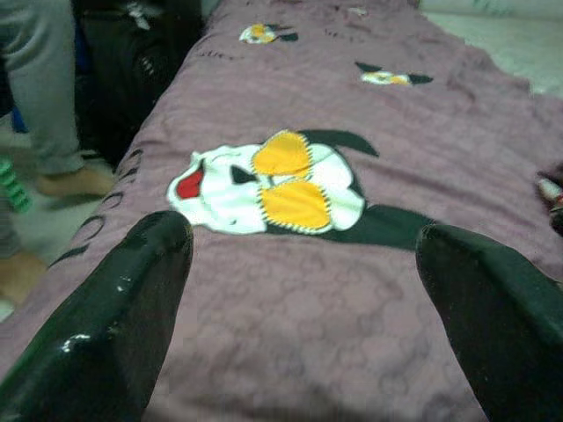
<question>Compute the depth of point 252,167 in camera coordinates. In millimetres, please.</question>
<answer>Seen from the camera, point 252,167 lies at a depth of 368 mm.</answer>
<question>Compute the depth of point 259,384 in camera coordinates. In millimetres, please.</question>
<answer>In camera coordinates, point 259,384 has a depth of 189 mm.</answer>
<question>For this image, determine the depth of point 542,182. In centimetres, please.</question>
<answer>Seen from the camera, point 542,182 lies at a depth of 37.7 cm.</answer>
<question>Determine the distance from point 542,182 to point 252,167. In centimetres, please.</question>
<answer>The estimated distance from point 252,167 to point 542,182 is 30.8 cm.</answer>
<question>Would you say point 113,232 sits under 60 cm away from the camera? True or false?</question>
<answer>true</answer>
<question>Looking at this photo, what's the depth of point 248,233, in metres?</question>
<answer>The estimated depth of point 248,233 from the camera is 0.283 m.</answer>
